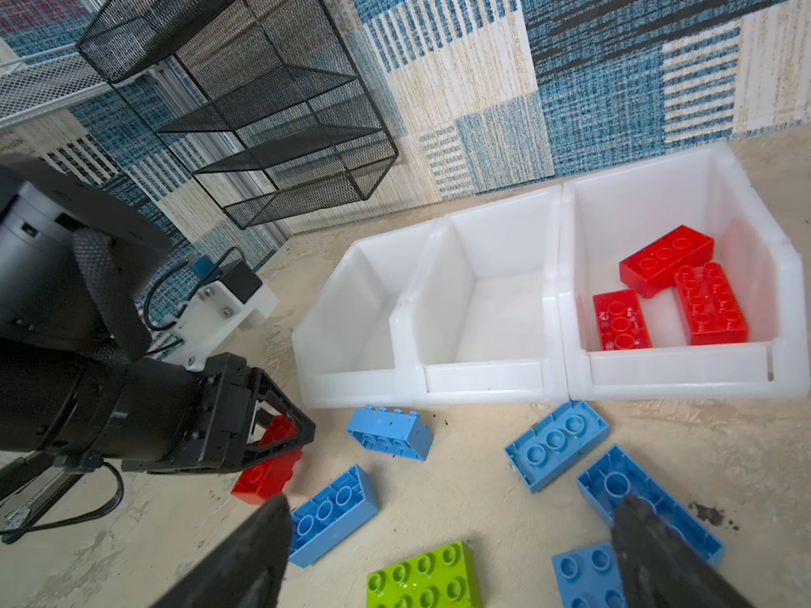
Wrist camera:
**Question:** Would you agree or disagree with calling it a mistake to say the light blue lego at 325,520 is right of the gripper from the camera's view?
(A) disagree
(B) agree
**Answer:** (B)

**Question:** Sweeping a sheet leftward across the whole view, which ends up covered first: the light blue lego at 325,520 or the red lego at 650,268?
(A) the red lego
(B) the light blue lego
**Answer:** (A)

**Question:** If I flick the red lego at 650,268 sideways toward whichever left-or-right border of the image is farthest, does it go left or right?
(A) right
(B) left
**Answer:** (B)

